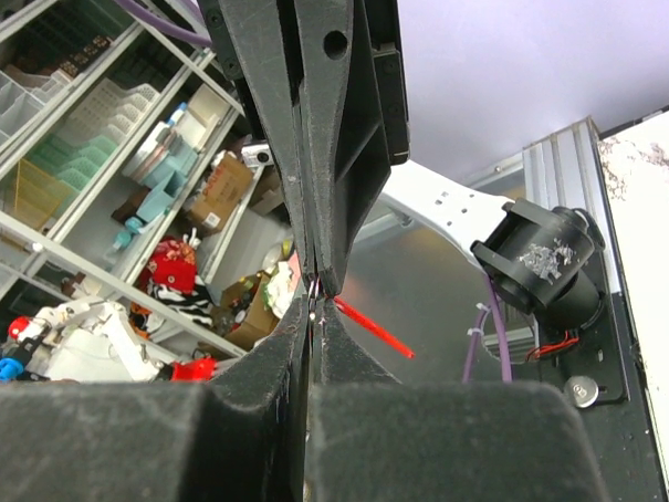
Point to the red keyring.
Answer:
(368, 326)

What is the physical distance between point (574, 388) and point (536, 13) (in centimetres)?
41.6

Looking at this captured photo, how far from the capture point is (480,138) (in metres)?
0.656

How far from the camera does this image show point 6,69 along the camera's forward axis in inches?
72.93

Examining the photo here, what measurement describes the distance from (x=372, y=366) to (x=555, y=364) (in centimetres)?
40.8

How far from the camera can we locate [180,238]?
216.7cm

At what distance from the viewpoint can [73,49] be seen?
203.2cm

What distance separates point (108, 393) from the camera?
0.111 ft

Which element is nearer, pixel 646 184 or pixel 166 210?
pixel 646 184

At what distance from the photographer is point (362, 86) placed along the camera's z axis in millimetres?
168

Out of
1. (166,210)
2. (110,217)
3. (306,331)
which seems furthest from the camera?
(110,217)

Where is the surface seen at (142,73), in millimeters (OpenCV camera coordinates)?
(-1080, -996, 2408)

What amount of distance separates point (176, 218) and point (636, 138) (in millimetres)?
2023

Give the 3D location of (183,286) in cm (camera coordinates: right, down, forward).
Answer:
(-65.9, 15.6, 188.4)

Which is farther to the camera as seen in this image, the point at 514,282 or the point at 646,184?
the point at 646,184

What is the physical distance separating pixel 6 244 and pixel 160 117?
3.073 feet

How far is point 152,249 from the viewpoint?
6.257ft

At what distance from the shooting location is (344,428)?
3.2 cm
